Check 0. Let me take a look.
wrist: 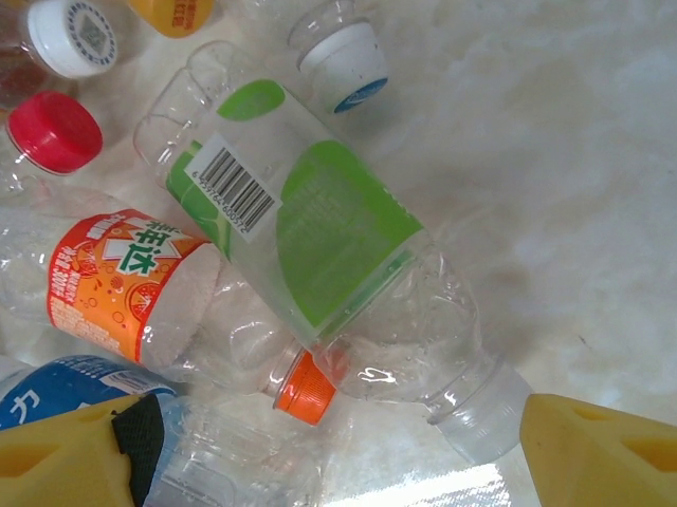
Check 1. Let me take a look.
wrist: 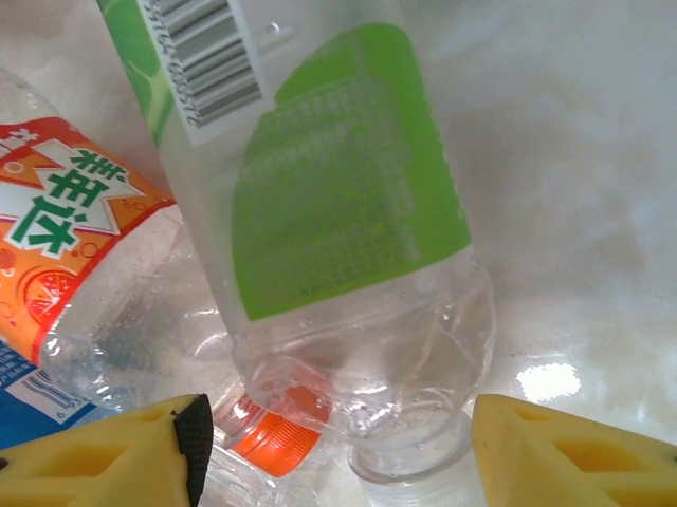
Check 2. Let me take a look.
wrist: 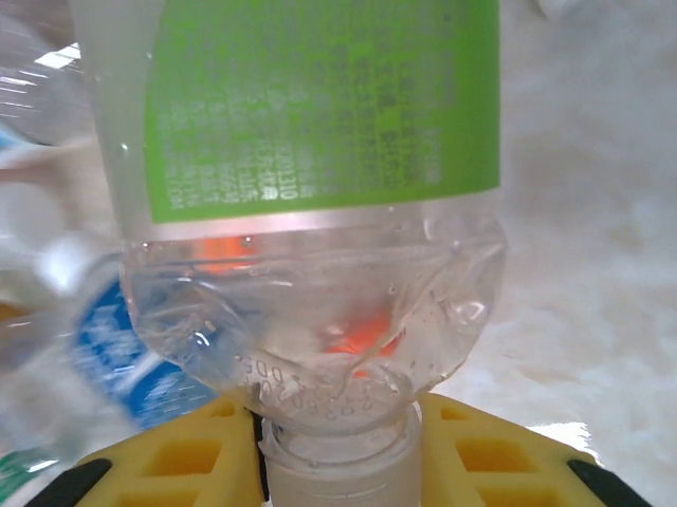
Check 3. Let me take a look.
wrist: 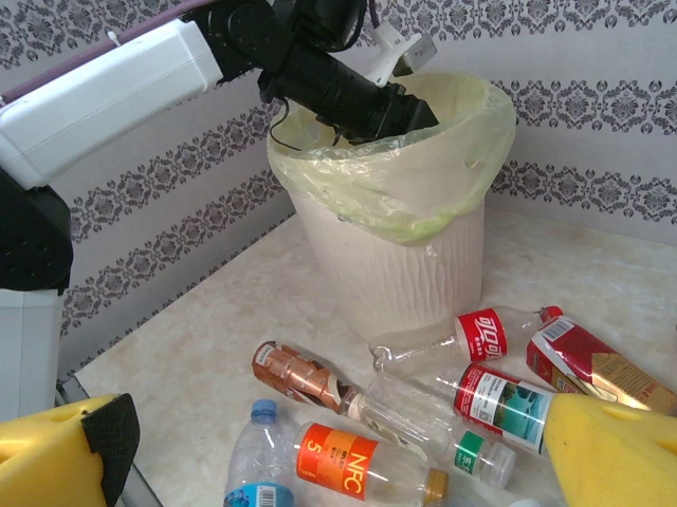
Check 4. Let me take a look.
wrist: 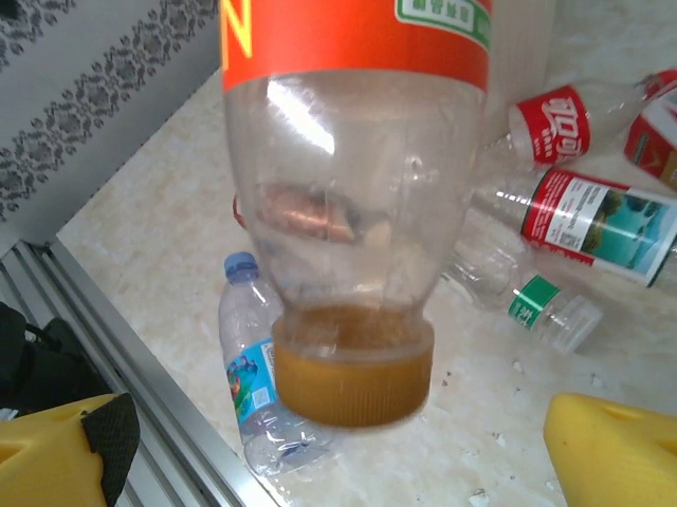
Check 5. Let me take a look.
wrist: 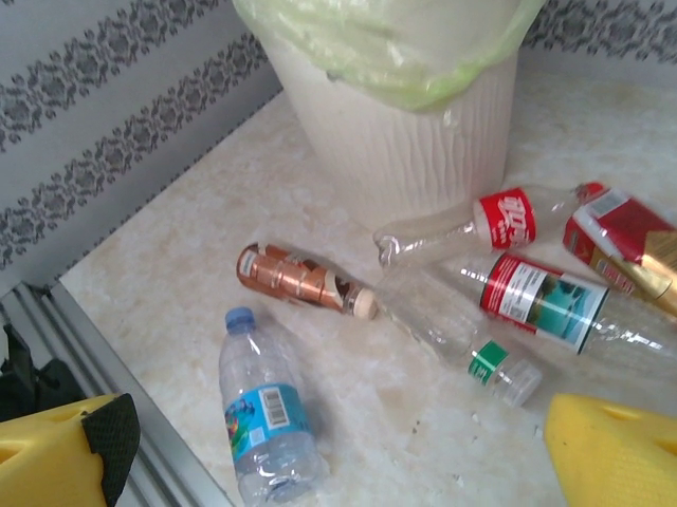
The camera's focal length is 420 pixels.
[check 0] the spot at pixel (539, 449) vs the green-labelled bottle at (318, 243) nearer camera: The spot at pixel (539, 449)
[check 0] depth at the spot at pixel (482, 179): 17 cm
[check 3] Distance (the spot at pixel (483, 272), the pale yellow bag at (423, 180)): 31 cm
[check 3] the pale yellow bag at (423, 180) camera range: 40 cm
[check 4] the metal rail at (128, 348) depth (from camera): 46 cm
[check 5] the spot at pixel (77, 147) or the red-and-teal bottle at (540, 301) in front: The red-and-teal bottle at (540, 301)
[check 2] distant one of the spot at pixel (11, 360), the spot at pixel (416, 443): The spot at pixel (11, 360)
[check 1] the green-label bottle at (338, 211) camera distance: 7 cm
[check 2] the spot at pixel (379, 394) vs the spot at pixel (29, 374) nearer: The spot at pixel (379, 394)
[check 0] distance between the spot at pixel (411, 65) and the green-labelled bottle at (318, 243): 10 cm
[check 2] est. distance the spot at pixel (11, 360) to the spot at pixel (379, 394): 22 cm
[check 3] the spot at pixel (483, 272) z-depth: 66 cm
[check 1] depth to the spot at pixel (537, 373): 12 cm
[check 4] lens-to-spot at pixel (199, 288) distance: 46 cm
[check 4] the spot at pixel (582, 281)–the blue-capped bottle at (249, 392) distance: 27 cm
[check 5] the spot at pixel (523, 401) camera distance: 35 cm
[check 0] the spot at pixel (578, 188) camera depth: 16 cm
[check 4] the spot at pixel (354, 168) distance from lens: 8 cm
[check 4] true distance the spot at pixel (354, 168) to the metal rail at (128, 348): 46 cm
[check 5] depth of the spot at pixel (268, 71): 86 cm
